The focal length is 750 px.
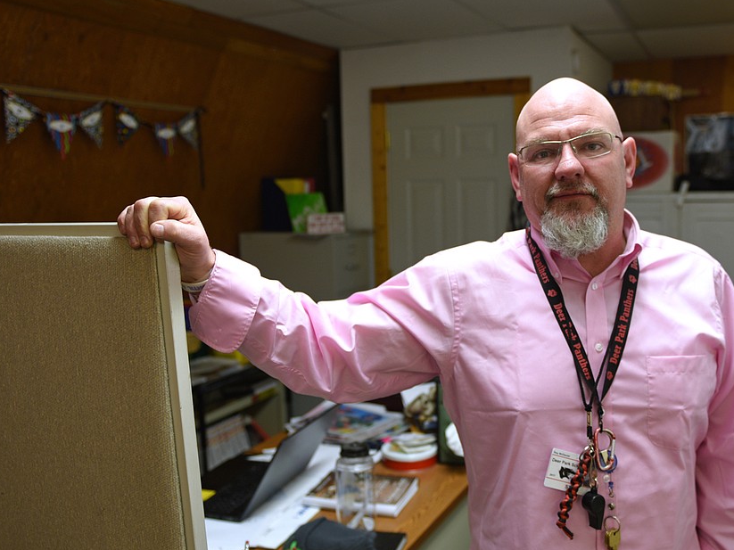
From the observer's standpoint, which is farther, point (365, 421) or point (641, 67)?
point (641, 67)

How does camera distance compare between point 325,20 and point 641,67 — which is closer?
point 325,20

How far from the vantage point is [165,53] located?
3.68m

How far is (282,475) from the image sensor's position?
2.10 m

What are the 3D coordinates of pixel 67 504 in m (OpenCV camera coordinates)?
(-0.46, 0.36, 1.19)

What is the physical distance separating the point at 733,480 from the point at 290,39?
3.61 meters

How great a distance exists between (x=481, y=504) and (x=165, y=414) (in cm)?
65

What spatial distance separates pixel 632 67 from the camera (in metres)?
5.28

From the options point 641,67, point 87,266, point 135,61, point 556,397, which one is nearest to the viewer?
point 87,266

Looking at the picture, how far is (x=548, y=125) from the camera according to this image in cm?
136

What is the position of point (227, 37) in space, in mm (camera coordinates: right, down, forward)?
(-702, -1205, 3900)

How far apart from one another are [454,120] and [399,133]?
0.38m

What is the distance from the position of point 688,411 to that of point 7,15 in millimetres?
2809

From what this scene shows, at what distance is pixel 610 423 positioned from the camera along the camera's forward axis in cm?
129

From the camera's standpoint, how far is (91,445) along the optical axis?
115 cm

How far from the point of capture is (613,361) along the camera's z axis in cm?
130

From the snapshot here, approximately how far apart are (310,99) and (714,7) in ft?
8.00

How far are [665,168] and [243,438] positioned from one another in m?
2.81

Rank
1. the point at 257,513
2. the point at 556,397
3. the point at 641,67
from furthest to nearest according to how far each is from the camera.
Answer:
the point at 641,67, the point at 257,513, the point at 556,397

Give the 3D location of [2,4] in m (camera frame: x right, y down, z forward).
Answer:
(-1.35, -1.01, 2.92)

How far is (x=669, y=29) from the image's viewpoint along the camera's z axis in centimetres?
421

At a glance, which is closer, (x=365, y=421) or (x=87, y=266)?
(x=87, y=266)

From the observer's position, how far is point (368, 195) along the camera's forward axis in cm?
481
